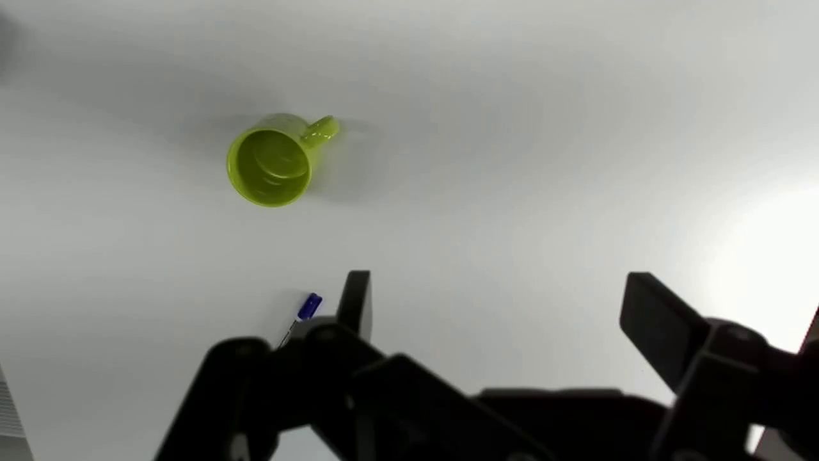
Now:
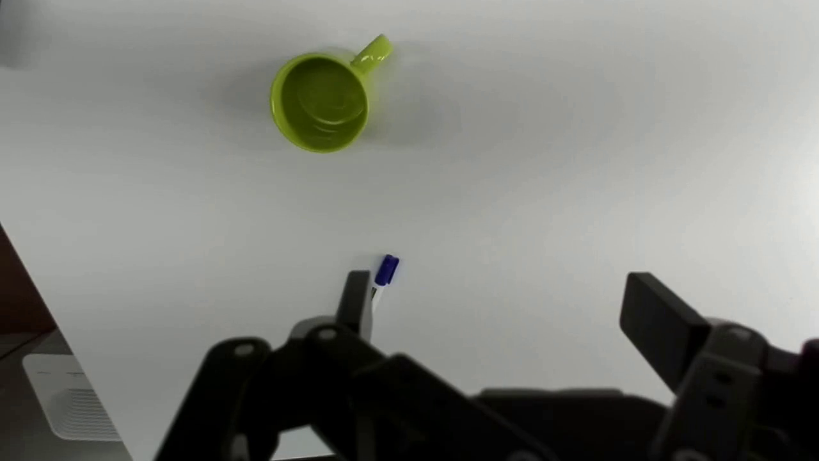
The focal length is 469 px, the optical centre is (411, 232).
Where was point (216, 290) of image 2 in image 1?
[153, 308]
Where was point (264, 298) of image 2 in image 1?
[198, 320]
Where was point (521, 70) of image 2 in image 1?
[444, 156]
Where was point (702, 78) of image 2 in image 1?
[585, 182]
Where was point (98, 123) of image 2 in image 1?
[65, 148]
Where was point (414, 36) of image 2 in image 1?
[359, 117]
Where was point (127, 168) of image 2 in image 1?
[85, 190]
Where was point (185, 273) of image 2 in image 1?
[126, 289]
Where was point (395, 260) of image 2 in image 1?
[319, 298]
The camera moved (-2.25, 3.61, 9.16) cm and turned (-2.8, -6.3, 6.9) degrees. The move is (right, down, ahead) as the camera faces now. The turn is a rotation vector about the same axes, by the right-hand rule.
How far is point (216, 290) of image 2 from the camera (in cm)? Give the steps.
In image 1: (153, 308)
Lens distortion: small
With the camera's turn undone = (153, 308) rotated by (2.8, 6.3, -6.9) degrees = (227, 307)
Shift in y = 307 − 290 = 17 px
Pixels from centre = 307 − 232 = 75 px
Depth = (focal length × move down − pixels from centre × move ahead) ÷ shift = (469 × 3.61 − 75 × 9.16) ÷ 17 = (1693.09 − 687) ÷ 17 = 1006.09 ÷ 17 = 59.2 cm
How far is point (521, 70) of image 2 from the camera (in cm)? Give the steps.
In image 1: (444, 156)
Lens distortion: small
With the camera's turn undone = (444, 156) rotated by (2.8, 6.3, -6.9) degrees = (486, 125)
Shift in y = 125 − 70 = 55 px
Pixels from centre = 125 − 232 = -107 px
Depth = (focal length × move down − pixels from centre × move ahead) ÷ shift = (469 × 3.61 − (-107) × 9.16) ÷ 55 = (1693.09 − (-980.12)) ÷ 55 = 2673.21 ÷ 55 = 48.6 cm
